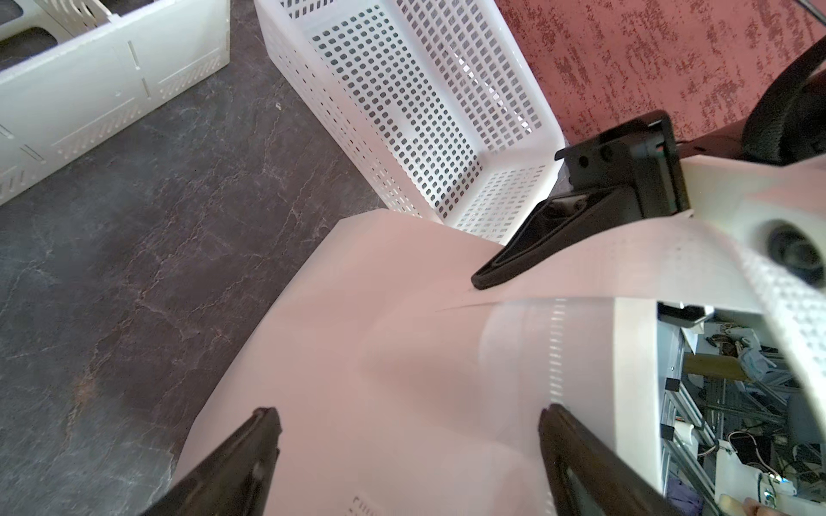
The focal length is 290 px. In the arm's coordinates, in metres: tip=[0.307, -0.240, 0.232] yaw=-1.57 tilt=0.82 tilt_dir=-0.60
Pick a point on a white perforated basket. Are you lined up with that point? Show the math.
White perforated basket: at (411, 76)
Spot straight below the gripper: (291, 347)
Gap right in the picture ≈ 0.129 m
Gap up in the picture ≈ 0.327 m
Picture right, in the arm's axes = (cos(yaw), sin(yaw)) = (cos(-1.57), sin(-1.57)) = (0.001, -1.000)
Picture up, in the arm's axes = (-sin(yaw), cos(yaw)) = (1.000, 0.001)
Move = gap right * picture right + gap up * picture up = 0.129 * (0.001, -1.000) + 0.327 * (1.000, 0.001) = (0.327, -0.129) m
Target = tip + move = (0.307, -0.240) + (0.327, -0.129) = (0.634, -0.369) m
Distance to move = sqrt(0.327^2 + (-0.129)^2) = 0.352 m
Lined up (within 0.02 m)? 0.352 >= 0.02, so no
